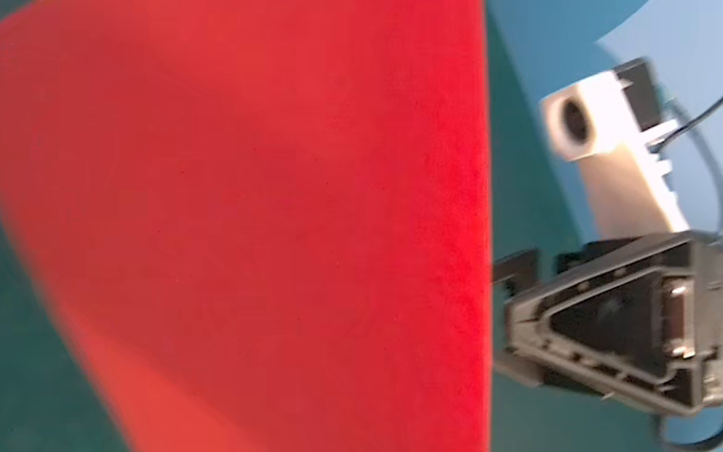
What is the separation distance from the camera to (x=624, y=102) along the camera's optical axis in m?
0.26

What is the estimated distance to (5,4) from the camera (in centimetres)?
37.0

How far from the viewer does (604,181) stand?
0.893 ft

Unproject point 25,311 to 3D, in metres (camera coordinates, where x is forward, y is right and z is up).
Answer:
(0.335, -0.159, -0.039)

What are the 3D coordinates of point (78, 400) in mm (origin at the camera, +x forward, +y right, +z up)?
(338, -136, -81)

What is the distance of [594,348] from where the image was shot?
0.21 metres

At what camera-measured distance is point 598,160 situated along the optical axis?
271 mm

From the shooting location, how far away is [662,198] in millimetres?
247

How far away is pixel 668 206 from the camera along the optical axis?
247 millimetres

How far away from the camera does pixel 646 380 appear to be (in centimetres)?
21.3

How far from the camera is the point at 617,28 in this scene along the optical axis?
598 mm
